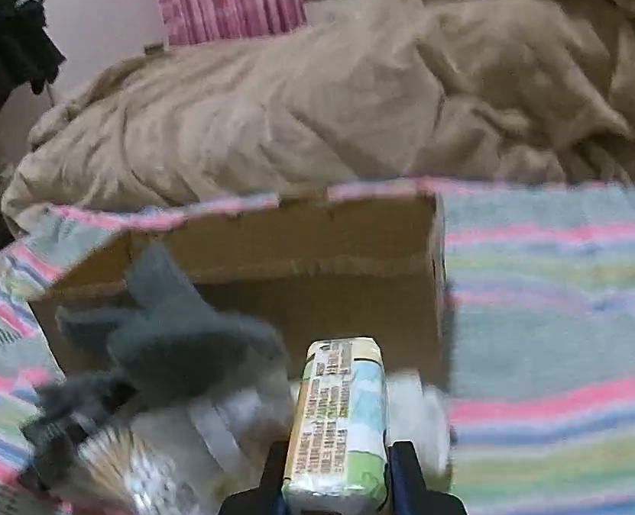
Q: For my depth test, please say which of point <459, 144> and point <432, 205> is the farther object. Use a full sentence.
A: Of the two, point <459, 144> and point <432, 205>, the farther is point <459, 144>.
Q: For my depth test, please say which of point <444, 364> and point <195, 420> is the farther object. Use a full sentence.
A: Of the two, point <444, 364> and point <195, 420>, the farther is point <444, 364>.
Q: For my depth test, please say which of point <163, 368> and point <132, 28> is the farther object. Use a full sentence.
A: Of the two, point <163, 368> and point <132, 28>, the farther is point <132, 28>.
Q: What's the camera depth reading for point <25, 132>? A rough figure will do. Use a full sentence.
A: The distance between the lens and point <25, 132> is 164 centimeters.
